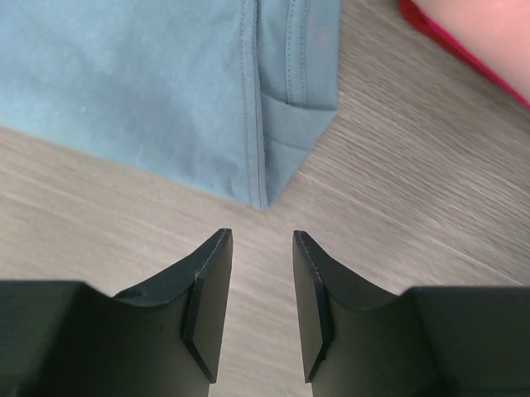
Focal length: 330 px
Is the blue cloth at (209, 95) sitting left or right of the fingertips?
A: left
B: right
A
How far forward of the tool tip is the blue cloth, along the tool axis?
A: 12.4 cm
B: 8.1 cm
B
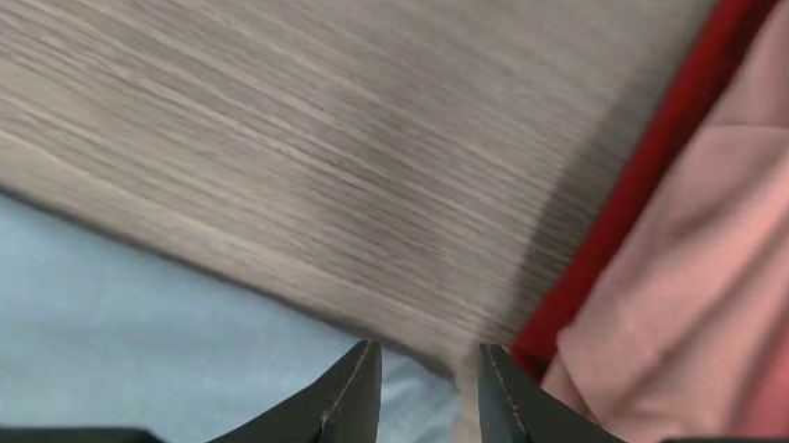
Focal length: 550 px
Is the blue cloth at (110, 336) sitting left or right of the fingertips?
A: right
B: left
B
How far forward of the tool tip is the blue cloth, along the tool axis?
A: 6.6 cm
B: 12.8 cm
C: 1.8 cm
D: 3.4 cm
C
